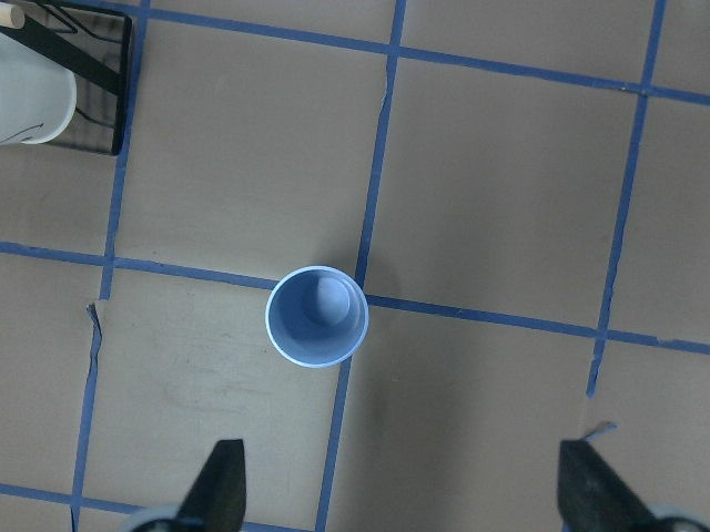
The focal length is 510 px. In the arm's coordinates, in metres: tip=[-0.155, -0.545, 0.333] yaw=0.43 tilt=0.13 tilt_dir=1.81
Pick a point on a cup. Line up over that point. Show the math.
Cup: at (316, 307)
Spot straight below the gripper: (365, 332)
Gap right in the image ≈ -0.047 m
Gap up in the image ≈ 0.026 m
Image right, in the arm's axes = (cos(yaw), sin(yaw)) = (cos(0.43), sin(0.43)) = (0.909, 0.417)
Image up, in the arm's axes = (-sin(yaw), cos(yaw)) = (-0.417, 0.909)
Move = gap right × image right + gap up × image up = -0.047 × (0.909, 0.417) + 0.026 × (-0.417, 0.909) = (-0.054, 0.004) m
Target = tip + move = (-0.155, -0.545) + (-0.054, 0.004) = (-0.209, -0.541) m
Length of the move = √((-0.054)² + 0.004²) = 0.054 m
Already lined up (within 0.02 m)? 0.054 ≥ 0.02, so no
